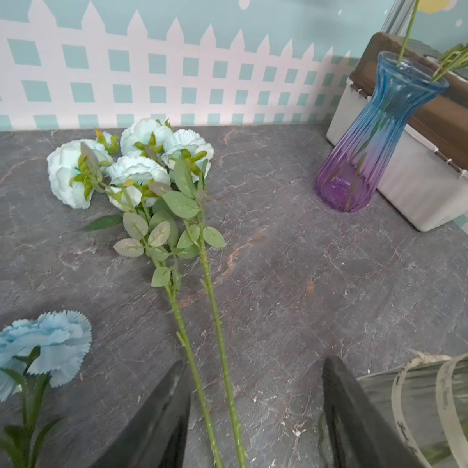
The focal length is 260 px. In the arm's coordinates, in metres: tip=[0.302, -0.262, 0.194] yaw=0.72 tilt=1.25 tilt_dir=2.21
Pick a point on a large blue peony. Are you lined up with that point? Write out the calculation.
Large blue peony: at (58, 332)
Going straight down, the gripper lands at: (202, 446)
Gap right in the picture ≈ -0.129 m
Gap up in the picture ≈ 0.062 m
Picture right, in the arm's axes = (cos(yaw), sin(yaw)) = (cos(0.72), sin(0.72)) = (0.752, 0.659)
Picture up, in the arm's axes = (-sin(yaw), cos(yaw)) = (-0.659, 0.752)
Move = gap right × picture right + gap up × picture up = -0.129 × (0.752, 0.659) + 0.062 × (-0.659, 0.752) = (-0.138, -0.038) m
Goal = tip + move = (0.302, -0.262) + (-0.138, -0.038) = (0.164, -0.300) m
Length of the move = √((-0.138)² + (-0.038)²) = 0.143 m
Lined up (within 0.02 m)? 0.143 ≥ 0.02, so no
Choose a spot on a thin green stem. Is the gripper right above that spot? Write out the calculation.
Thin green stem: at (201, 242)
Going straight down, the gripper lands at: (202, 446)
Gap right in the picture ≈ -0.029 m
Gap up in the picture ≈ 0.172 m
Picture right, in the arm's axes = (cos(yaw), sin(yaw)) = (cos(0.72), sin(0.72)) = (0.752, 0.659)
Picture up, in the arm's axes = (-sin(yaw), cos(yaw)) = (-0.659, 0.752)
Move = gap right × picture right + gap up × picture up = -0.029 × (0.752, 0.659) + 0.172 × (-0.659, 0.752) = (-0.135, 0.110) m
Goal = tip + move = (0.302, -0.262) + (-0.135, 0.110) = (0.167, -0.152) m
Length of the move = √((-0.135)² + 0.110²) = 0.174 m
Lined up (within 0.02 m)? 0.174 ≥ 0.02, so no
